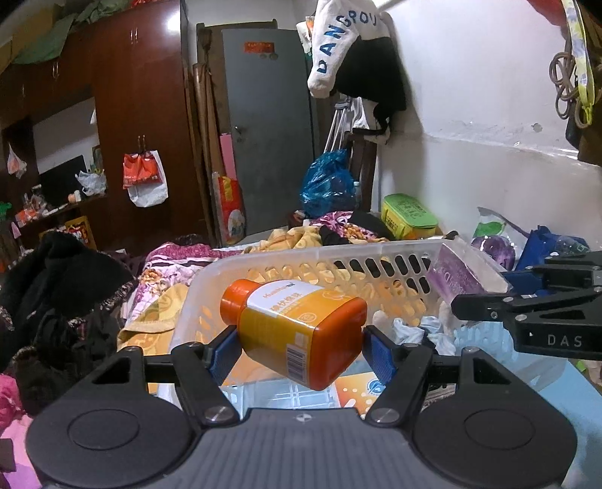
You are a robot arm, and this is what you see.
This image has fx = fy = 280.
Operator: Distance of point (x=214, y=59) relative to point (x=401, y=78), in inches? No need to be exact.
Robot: About 75 in
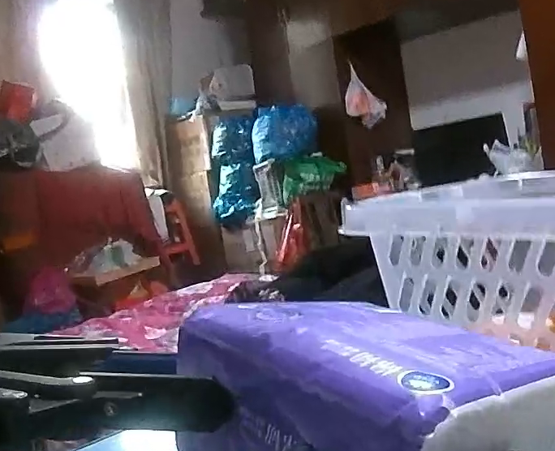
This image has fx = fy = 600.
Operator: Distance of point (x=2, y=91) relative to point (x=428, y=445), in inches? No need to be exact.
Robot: About 142 in
